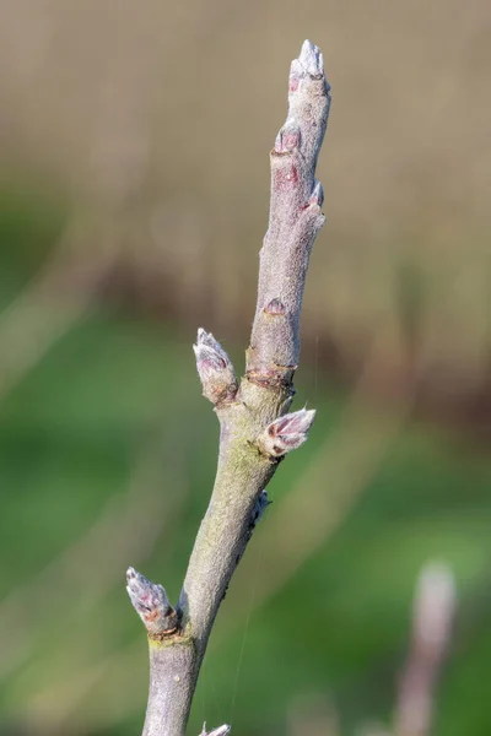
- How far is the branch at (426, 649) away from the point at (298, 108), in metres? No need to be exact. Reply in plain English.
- The vector from the branch at (426, 649) to the point at (298, 108) has a length of 0.11 m.
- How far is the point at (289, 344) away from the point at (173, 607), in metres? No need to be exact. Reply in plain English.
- The vector from the point at (289, 344) to the point at (173, 607) has a length of 0.04 m.
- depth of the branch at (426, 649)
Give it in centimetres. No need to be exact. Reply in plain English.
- The branch at (426, 649) is at a depth of 27 cm.
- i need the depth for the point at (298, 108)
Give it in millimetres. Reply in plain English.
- The distance between the lens and the point at (298, 108) is 205 mm.
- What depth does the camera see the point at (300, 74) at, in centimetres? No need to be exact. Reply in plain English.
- The range from the camera to the point at (300, 74) is 21 cm.
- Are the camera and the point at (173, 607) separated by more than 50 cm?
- nope
